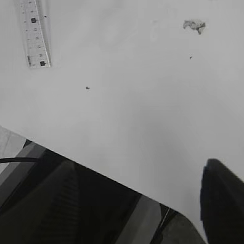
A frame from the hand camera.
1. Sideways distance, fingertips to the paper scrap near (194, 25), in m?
right: 0.067
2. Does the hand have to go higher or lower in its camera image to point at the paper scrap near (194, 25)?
up
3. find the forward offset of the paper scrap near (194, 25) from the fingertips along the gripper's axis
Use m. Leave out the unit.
0.240
